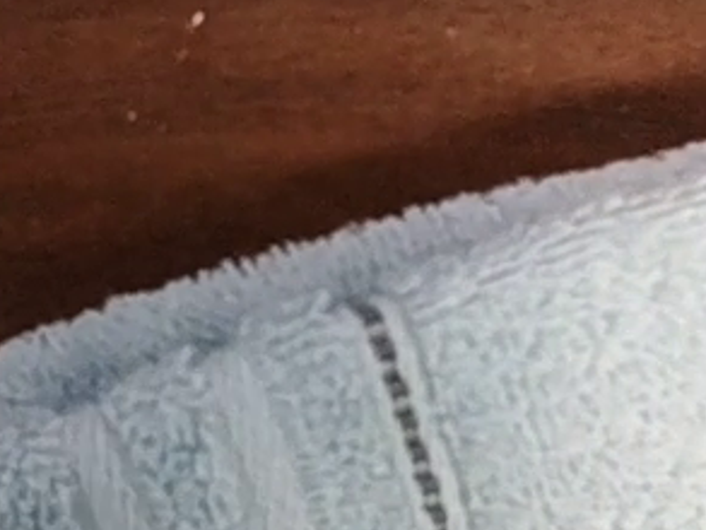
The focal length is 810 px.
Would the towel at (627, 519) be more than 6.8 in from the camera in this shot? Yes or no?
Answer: No
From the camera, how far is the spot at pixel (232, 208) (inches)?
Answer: 3.7
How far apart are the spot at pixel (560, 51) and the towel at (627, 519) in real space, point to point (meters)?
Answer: 0.060
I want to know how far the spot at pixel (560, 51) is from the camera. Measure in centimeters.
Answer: 10.3
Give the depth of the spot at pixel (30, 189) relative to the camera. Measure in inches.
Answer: 3.5
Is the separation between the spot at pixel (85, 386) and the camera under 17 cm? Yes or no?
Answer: Yes
